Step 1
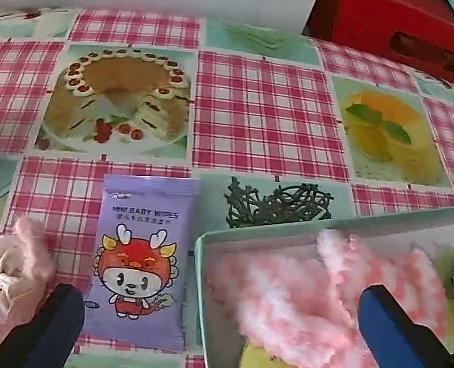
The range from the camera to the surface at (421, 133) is 308 mm.
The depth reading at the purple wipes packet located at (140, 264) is 186 mm.
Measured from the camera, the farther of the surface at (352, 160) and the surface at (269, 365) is the surface at (352, 160).
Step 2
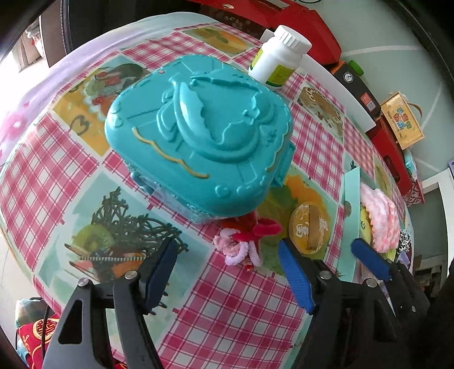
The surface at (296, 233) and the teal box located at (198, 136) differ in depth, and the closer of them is the teal box located at (198, 136).
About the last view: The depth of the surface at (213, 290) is 120 mm.
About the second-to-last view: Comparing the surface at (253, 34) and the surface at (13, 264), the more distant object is the surface at (253, 34).
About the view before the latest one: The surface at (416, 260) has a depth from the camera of 181 mm.
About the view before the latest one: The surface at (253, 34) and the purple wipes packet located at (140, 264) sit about 245 mm from each other.
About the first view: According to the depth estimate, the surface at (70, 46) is 273 mm from the camera.
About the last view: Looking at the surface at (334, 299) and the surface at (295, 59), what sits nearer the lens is the surface at (334, 299).
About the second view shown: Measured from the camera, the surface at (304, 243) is 141 mm away.
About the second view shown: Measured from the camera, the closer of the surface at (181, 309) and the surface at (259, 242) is the surface at (181, 309).
